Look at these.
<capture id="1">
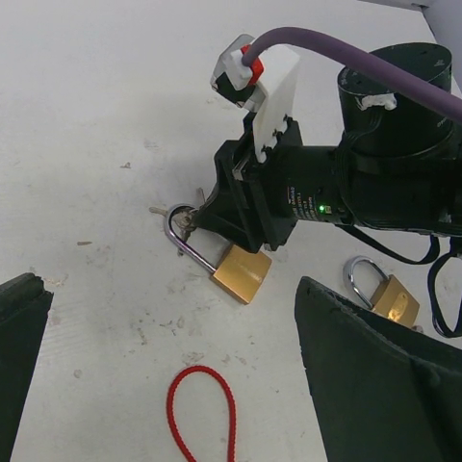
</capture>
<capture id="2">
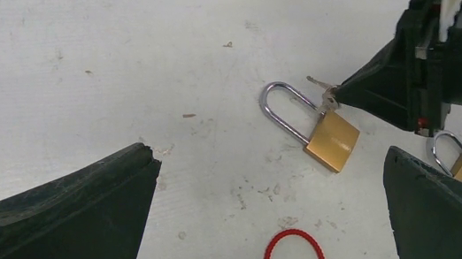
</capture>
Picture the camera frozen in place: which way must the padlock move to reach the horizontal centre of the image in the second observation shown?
Left
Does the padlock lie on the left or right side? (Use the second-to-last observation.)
Right
